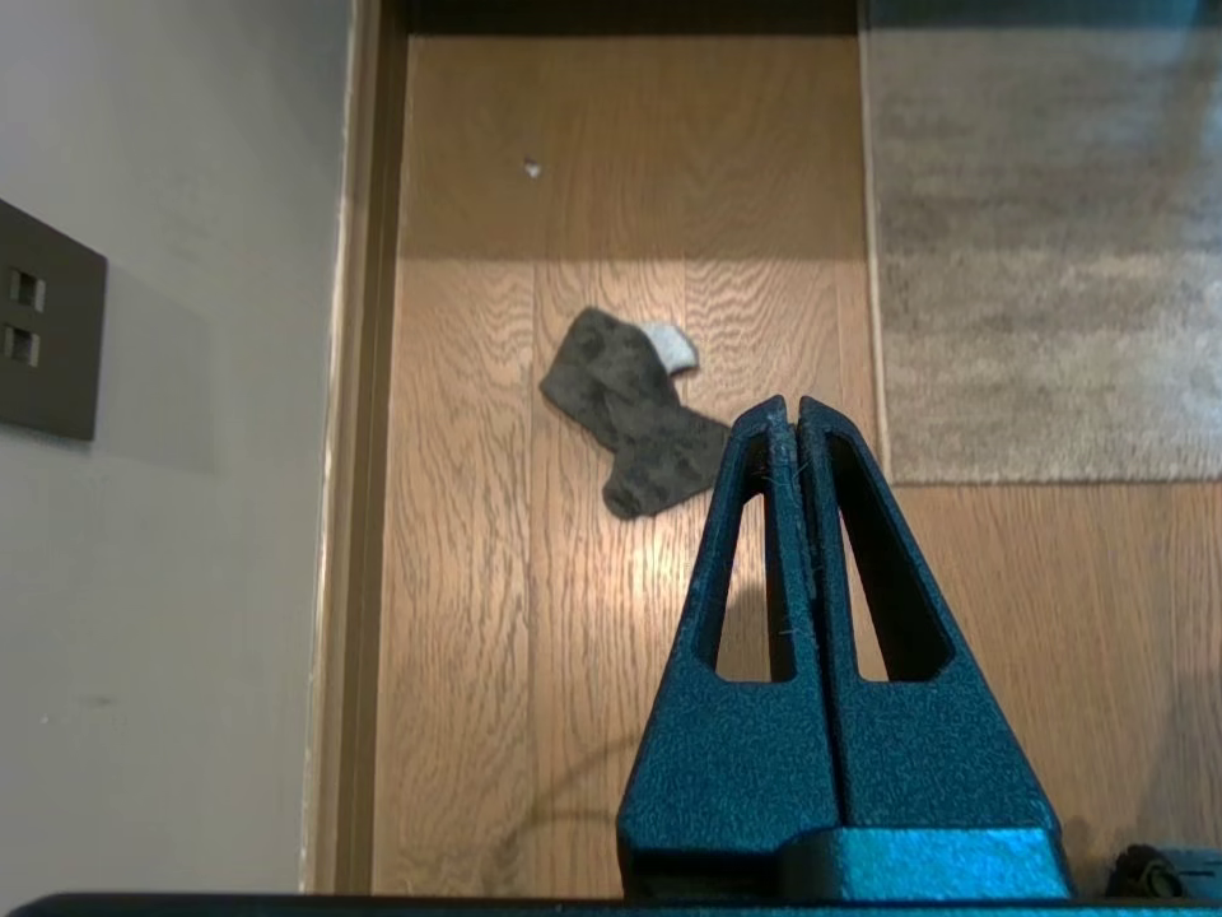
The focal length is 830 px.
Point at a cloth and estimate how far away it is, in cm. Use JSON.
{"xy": [646, 414], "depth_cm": 62.8}
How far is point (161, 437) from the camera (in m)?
0.415
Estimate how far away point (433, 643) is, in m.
0.656
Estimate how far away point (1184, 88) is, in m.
0.727
